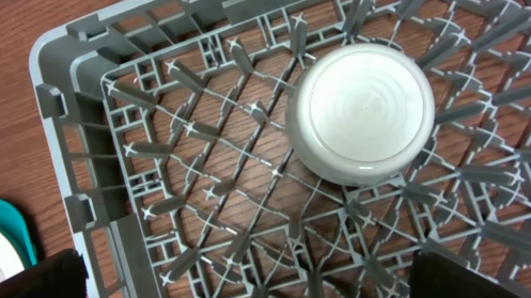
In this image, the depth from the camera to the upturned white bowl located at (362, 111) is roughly 25 cm.
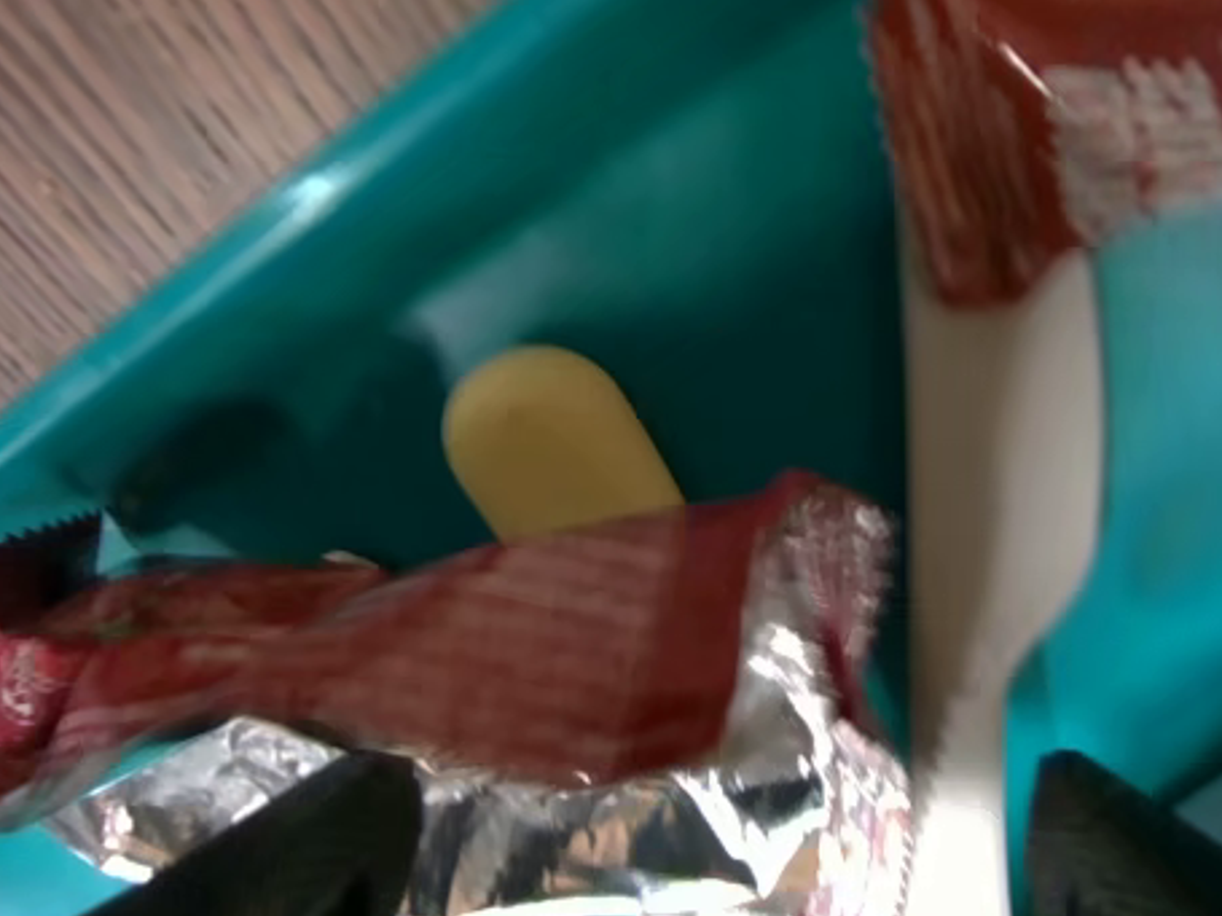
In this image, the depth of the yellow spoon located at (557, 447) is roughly 10 cm.
